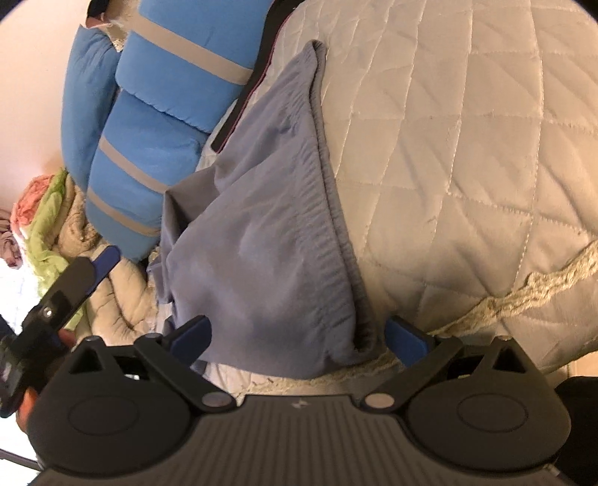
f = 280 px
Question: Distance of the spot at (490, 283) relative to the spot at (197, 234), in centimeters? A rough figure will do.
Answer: My estimate is 26 cm.

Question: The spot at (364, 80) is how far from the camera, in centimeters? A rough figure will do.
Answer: The depth is 18 cm.

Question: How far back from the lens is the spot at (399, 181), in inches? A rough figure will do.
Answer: 6 in from the camera.

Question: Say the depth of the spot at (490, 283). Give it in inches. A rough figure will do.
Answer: That's 4 in.

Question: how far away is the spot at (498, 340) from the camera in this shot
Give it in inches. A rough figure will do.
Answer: The camera is 3 in from the spot at (498, 340).

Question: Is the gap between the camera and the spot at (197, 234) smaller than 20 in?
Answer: Yes

